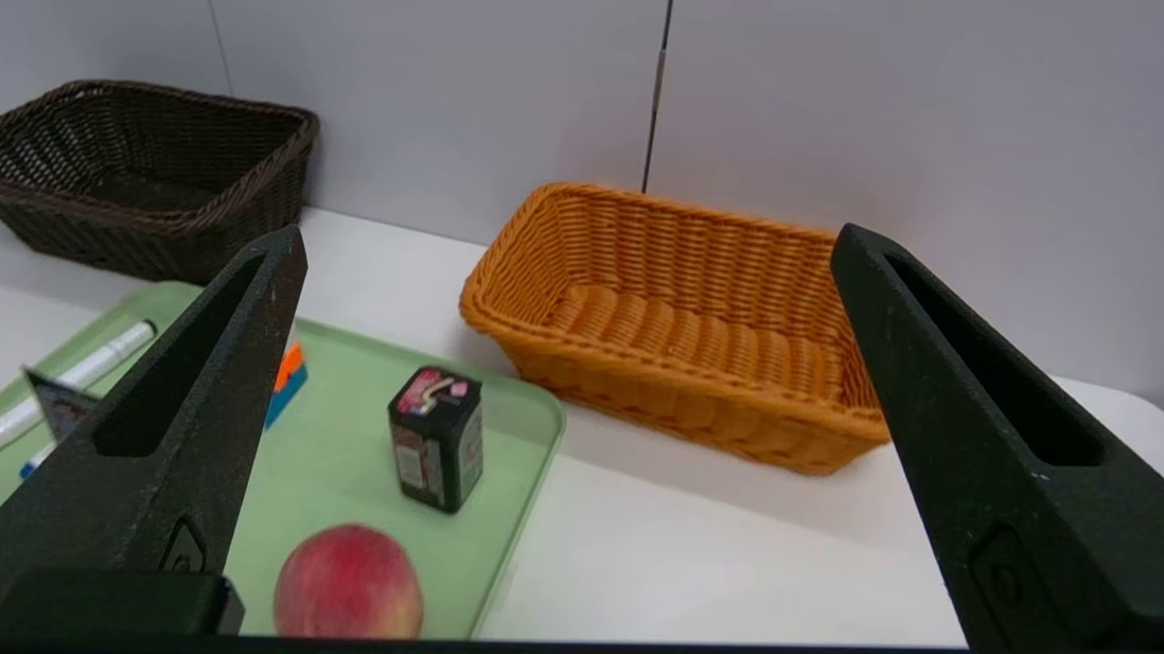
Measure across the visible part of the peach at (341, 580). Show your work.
Actual size ≈ 6.5 cm
Edges: (278, 580), (417, 580)
Size in the image = 417 - 278 = 139 px
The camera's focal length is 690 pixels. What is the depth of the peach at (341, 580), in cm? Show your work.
Distance = focal length · actual size / size in the image = 690 · 6.5 / 139 = 32.3 cm
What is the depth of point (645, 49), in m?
0.48
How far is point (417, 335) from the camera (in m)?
0.55
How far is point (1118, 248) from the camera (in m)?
0.45
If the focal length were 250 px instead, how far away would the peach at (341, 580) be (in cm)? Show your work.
Distance = focal length · actual size / size in the image = 250 · 6.5 / 139 = 11.7 cm
